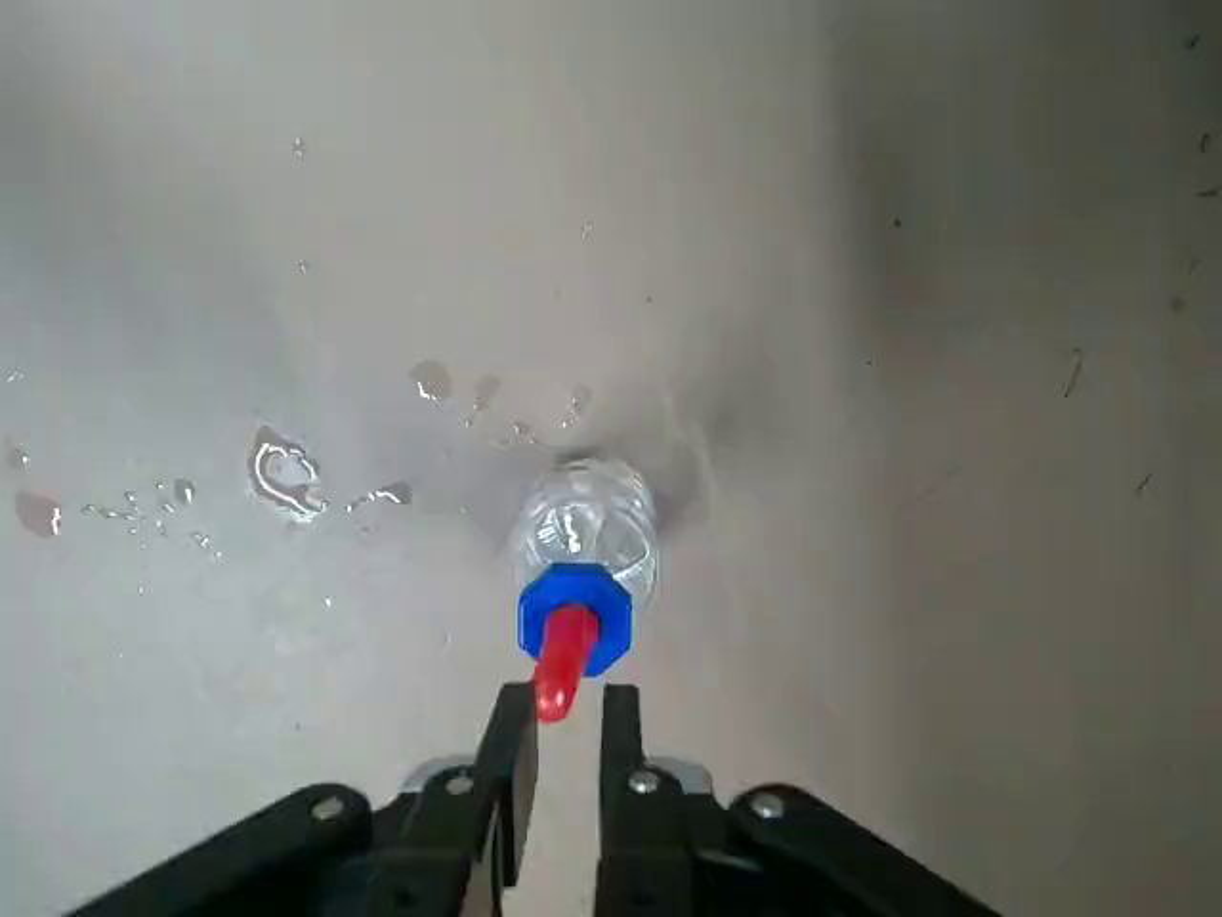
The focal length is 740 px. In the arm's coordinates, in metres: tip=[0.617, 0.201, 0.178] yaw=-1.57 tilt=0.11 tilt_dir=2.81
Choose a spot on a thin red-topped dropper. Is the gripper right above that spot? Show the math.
Thin red-topped dropper: at (569, 631)
Spot straight below the gripper: (593, 598)
Error right in the image ≈ -0.006 m
Error up in the image ≈ -0.004 m
Image right, in the arm's axes = (cos(yaw), sin(yaw)) = (cos(-1.57), sin(-1.57)) = (0.001, -1.000)
Image up, in the arm's axes = (-sin(yaw), cos(yaw)) = (1.000, 0.001)
Move = error right × image right + error up × image up = -0.006 × (0.001, -1.000) + (-0.004) × (1.000, 0.001) = (-0.004, 0.006) m
Goal = tip + move = (0.617, 0.201) + (-0.004, 0.006) = (0.613, 0.207) m
Length of the move = √((-0.004)² + 0.006²) = 0.007 m
Lined up (within 0.02 m)? 0.007 < 0.02, so yes
